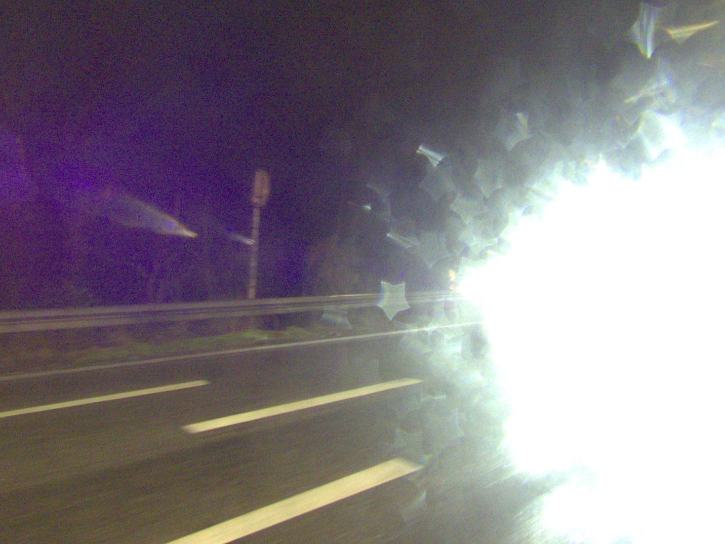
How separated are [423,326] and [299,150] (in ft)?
37.0

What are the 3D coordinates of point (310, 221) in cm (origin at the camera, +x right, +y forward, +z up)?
(-218, 2091, 205)

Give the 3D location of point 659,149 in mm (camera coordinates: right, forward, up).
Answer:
(20266, 35201, 8066)

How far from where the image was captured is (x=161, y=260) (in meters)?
13.2

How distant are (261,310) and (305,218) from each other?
11.8 metres

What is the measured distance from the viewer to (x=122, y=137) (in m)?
13.6

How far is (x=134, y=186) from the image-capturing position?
14.4 metres

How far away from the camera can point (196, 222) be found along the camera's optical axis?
14.5m

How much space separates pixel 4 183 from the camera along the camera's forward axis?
14062 mm

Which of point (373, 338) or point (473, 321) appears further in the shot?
point (473, 321)

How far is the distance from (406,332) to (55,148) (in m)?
14.0

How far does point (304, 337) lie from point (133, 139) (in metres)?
7.96

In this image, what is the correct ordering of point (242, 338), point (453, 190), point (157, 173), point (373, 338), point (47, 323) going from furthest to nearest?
point (453, 190)
point (157, 173)
point (373, 338)
point (242, 338)
point (47, 323)

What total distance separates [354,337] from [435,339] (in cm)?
162

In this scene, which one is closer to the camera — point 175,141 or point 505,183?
point 175,141

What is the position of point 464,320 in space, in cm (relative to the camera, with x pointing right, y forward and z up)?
(254, 1281, -117)

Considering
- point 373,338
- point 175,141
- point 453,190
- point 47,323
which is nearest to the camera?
point 47,323

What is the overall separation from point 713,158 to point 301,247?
92.6ft

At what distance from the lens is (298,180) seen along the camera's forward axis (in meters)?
21.4

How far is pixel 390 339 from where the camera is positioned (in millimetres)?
10149

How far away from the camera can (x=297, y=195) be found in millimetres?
21439

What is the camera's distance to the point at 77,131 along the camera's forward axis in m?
14.5

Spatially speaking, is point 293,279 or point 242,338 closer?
point 242,338
